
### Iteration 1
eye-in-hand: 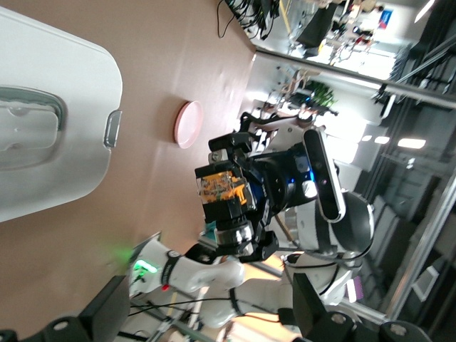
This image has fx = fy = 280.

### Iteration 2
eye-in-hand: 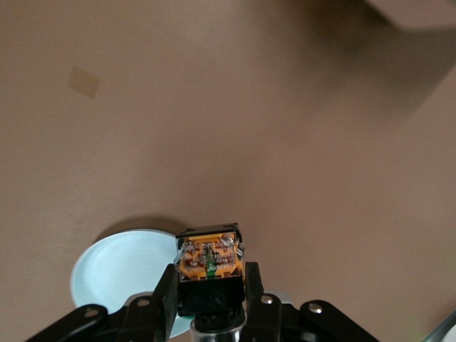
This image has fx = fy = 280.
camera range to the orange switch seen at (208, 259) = 0.158 m
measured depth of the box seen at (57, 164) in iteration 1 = 0.393 m
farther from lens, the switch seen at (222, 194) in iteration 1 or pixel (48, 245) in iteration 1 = pixel (48, 245) in iteration 1
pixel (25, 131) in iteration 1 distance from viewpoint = 0.335 m
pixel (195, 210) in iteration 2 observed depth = 0.359 m
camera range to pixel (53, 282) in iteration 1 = 0.680 m
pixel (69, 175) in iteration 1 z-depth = 0.419 m
